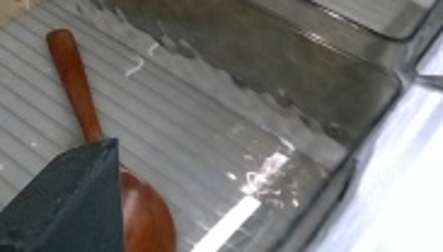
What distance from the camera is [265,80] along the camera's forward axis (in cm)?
27.3

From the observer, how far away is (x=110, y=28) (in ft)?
1.105

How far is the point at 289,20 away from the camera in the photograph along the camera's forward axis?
0.248 m

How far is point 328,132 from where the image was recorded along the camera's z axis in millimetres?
266

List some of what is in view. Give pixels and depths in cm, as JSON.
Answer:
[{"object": "wooden spoon", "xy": [148, 236], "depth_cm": 22.7}]

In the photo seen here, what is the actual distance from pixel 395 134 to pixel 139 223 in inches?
6.10

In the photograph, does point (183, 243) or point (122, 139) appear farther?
point (122, 139)

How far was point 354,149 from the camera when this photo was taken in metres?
0.187

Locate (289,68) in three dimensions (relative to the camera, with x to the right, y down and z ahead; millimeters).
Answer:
(33, -27, 254)

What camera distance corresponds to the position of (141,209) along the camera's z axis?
0.763 ft

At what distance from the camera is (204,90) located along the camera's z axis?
1.006 ft

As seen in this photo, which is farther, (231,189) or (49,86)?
(49,86)

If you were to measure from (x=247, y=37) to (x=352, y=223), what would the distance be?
0.347 feet

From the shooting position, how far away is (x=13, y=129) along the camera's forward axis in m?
0.286

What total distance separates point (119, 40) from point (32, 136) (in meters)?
0.086

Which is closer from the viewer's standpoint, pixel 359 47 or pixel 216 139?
pixel 359 47

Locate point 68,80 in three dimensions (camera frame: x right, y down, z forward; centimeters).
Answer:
(-8.4, -2.5, 29.7)

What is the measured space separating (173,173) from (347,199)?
9.0 cm
